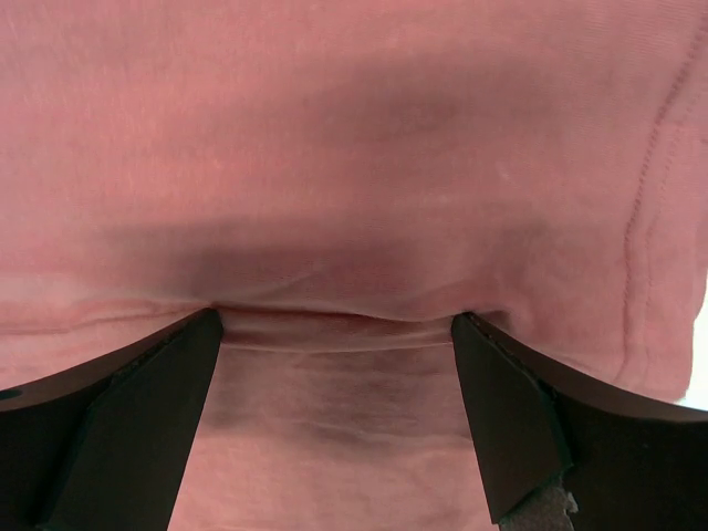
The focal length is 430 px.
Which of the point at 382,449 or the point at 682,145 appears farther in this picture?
the point at 382,449

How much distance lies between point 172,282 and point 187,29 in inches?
3.02

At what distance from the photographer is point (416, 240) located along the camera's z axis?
13.9 cm

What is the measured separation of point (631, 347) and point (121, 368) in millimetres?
163

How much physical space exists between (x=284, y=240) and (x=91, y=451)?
0.079m

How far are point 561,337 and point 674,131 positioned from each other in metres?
0.074

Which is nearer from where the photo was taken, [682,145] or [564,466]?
[564,466]

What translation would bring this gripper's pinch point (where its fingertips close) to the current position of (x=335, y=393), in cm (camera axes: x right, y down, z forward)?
(-0.1, 2.8, 1.1)

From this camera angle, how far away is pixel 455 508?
0.183 metres

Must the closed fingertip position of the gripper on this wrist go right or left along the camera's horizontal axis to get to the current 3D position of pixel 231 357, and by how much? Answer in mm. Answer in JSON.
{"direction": "left", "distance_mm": 37}

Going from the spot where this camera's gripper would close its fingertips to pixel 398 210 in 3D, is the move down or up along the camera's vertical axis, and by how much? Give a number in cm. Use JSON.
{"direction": "up", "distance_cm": 3.6}

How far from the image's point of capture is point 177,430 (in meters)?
0.114

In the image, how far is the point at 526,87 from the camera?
12.4 cm

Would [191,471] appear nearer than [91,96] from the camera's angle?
No

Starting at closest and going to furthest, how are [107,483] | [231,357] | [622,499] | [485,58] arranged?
1. [622,499]
2. [107,483]
3. [485,58]
4. [231,357]

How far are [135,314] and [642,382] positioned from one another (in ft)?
0.607

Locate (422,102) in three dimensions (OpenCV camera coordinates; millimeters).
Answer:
(20, -49, 125)

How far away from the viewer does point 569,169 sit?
13.3 centimetres

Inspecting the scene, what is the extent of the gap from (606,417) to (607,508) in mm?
15

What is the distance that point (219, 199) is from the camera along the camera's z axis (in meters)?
0.134

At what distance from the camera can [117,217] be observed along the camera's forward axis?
13.6 centimetres

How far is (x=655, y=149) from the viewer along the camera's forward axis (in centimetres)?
13.1

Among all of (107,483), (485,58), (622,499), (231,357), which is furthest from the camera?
(231,357)

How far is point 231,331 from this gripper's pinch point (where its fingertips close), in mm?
36

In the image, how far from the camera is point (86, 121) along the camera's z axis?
125 mm

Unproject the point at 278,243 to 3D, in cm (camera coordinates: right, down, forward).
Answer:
(-2.4, -0.9, 13.9)

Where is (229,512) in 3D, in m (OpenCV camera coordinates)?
(-0.053, 0.102, 0.183)
